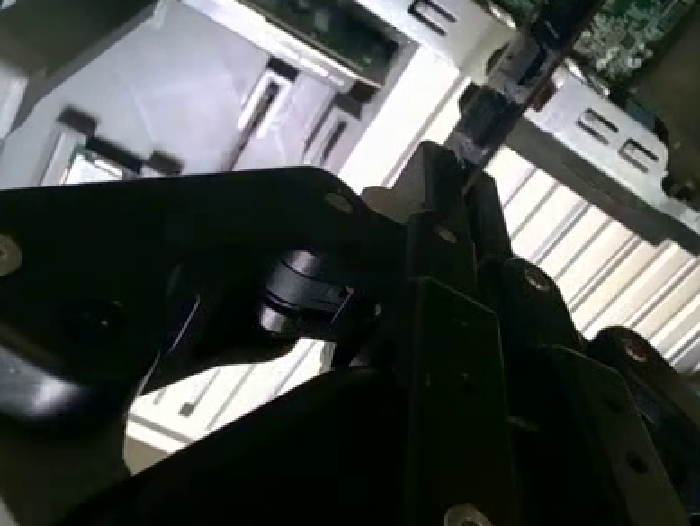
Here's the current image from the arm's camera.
* **closer one (the ram at pixel (x=558, y=6), pixel (x=519, y=424)):** Pixel (x=519, y=424)
* **which farther pixel (x=4, y=296) or pixel (x=274, y=260):** Pixel (x=274, y=260)
* **pixel (x=679, y=418) camera range:** 9.9 centimetres
* **pixel (x=454, y=494) z distance from camera:** 6.7 centimetres
* **nearest to cam (pixel (x=391, y=362)|pixel (x=51, y=125)):** Pixel (x=391, y=362)
